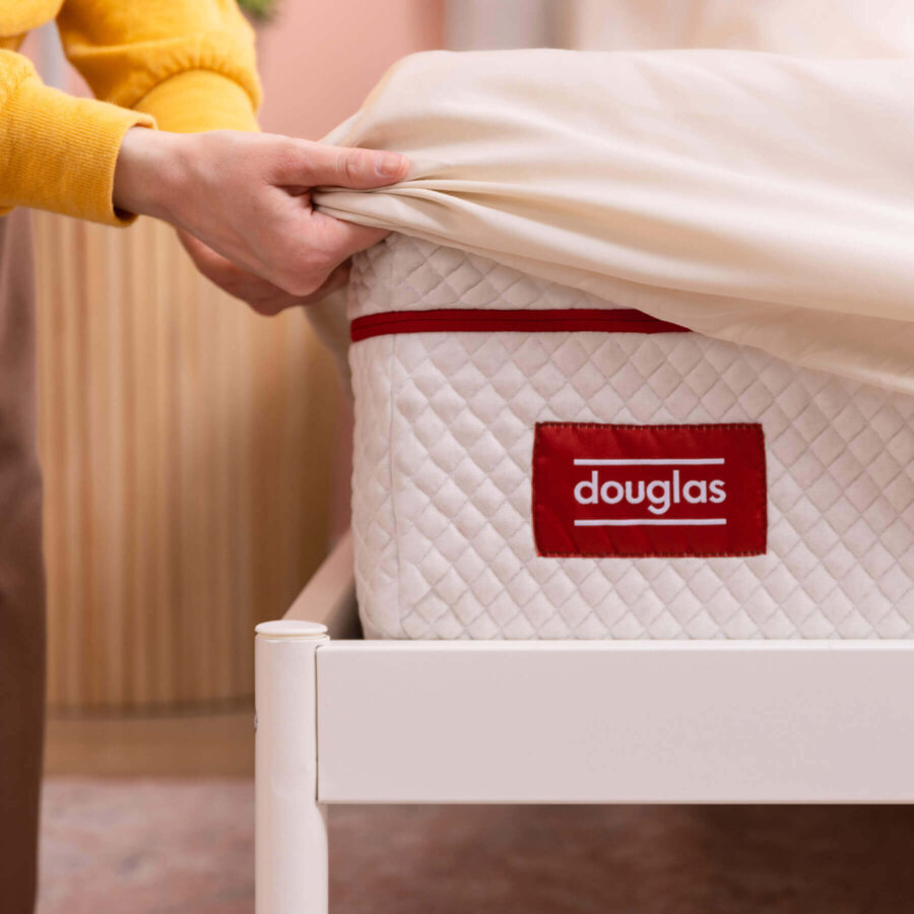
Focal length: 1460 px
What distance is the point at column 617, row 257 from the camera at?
798 mm
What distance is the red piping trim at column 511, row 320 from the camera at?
829 mm
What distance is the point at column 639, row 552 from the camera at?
828 mm
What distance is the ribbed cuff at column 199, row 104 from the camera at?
1058 mm
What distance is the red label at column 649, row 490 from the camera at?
824 mm
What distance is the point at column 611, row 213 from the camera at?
798 mm
